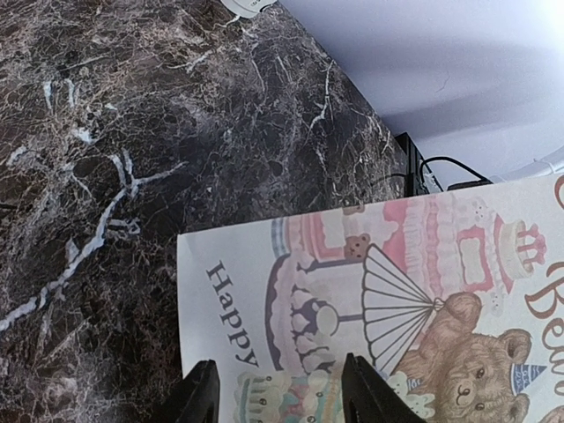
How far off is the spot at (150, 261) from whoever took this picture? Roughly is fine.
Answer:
Around 18 centimetres
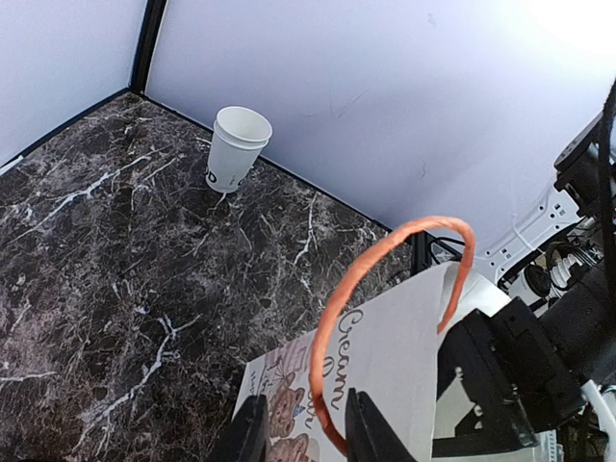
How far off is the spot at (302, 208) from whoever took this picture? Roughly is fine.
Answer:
Around 61 centimetres
